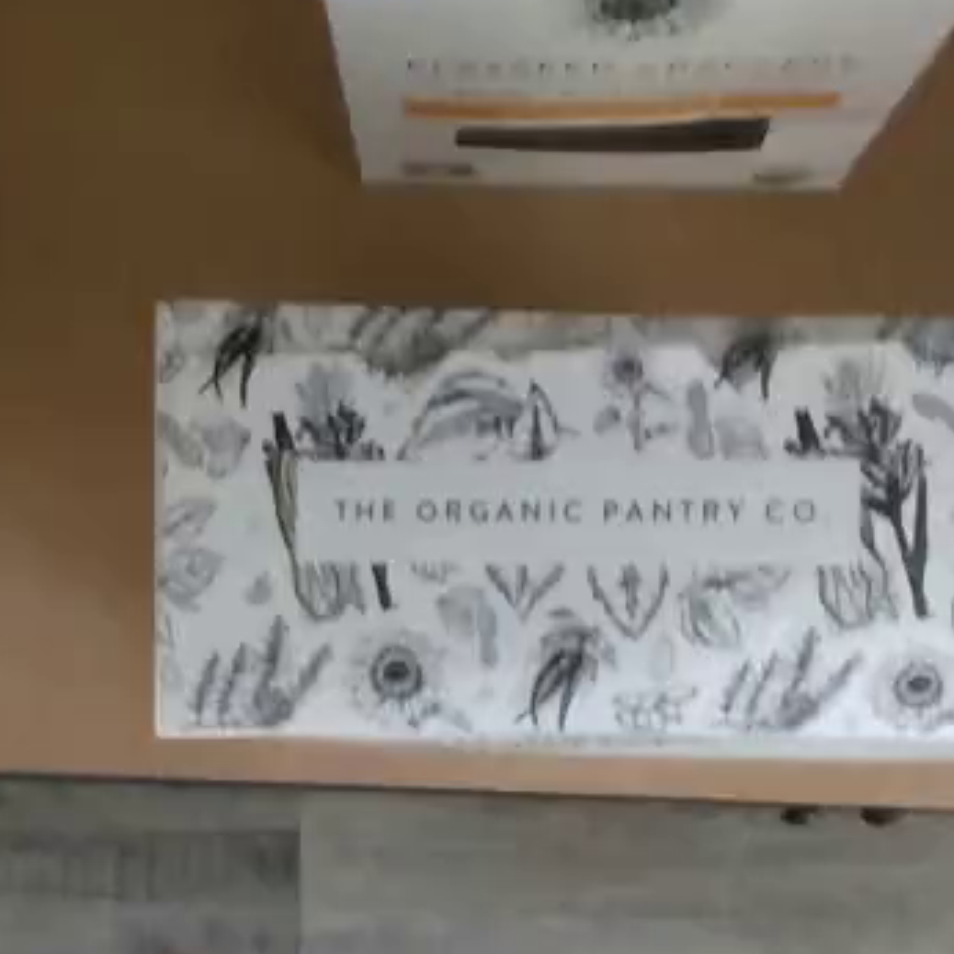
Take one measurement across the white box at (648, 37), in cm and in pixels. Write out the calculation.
Physical span ≈ 11.8 cm
Endpoints: (335, 37), (944, 37)
Span in the image = 944 − 335 = 609 px
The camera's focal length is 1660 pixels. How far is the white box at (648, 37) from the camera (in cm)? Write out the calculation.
Depth = focal length × physical span / span in the image = 1660 × 11.8 / 609 = 32.2 cm
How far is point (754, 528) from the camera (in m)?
0.23
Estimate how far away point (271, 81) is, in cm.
43.4
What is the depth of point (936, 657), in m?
0.23
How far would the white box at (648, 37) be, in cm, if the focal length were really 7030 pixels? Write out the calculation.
Depth = focal length × physical span / span in the image = 7030 × 11.8 / 609 = 136.2 cm
